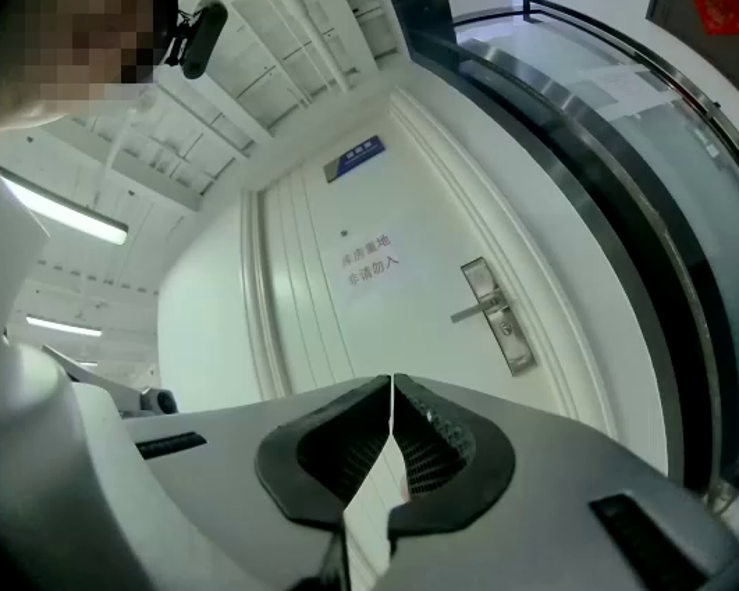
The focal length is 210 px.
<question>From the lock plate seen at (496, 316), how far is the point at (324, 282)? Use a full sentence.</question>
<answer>The estimated distance from the point at (324, 282) to the lock plate seen at (496, 316) is 0.537 meters.</answer>
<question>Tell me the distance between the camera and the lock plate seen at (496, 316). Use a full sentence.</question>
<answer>The camera sees the lock plate seen at (496, 316) at a depth of 0.494 meters.</answer>
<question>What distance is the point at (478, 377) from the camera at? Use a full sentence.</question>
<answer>Looking through the camera, the point at (478, 377) is about 0.498 meters away.</answer>
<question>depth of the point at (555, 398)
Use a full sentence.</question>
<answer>The point at (555, 398) appears at a camera distance of 0.405 meters.</answer>
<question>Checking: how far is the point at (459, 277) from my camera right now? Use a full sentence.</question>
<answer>The camera is separated from the point at (459, 277) by 0.552 meters.</answer>
